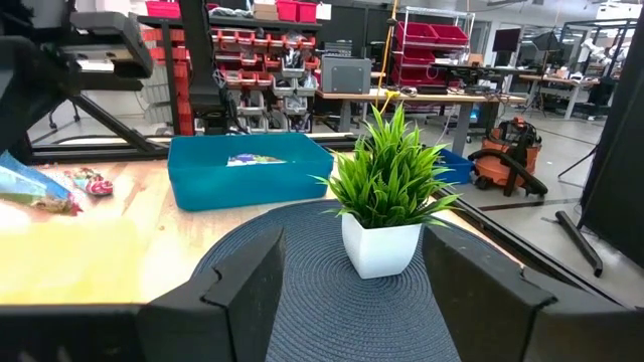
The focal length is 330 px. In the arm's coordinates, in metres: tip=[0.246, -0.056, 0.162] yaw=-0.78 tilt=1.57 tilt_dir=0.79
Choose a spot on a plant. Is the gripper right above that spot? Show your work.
Plant: at (387, 165)
Where the gripper would land: below the picture
Error right in the picture ≈ 0.052 m
Error up in the picture ≈ 0.206 m
Picture right, in the arm's axes = (cos(yaw), sin(yaw)) = (cos(-0.78), sin(-0.78)) = (0.711, -0.703)
Picture up, in the arm's axes = (-sin(yaw), cos(yaw)) = (0.703, 0.711)
Move = error right · picture right + error up · picture up = 0.052 · (0.711, -0.703) + 0.206 · (0.703, 0.711) = (0.182, 0.110) m
Target = tip + move = (0.246, -0.056) + (0.182, 0.110) = (0.428, 0.054) m
Distance to move = √(0.182² + 0.110²) = 0.213 m
Lined up (within 0.02 m)? 0.213 ≥ 0.02, so no
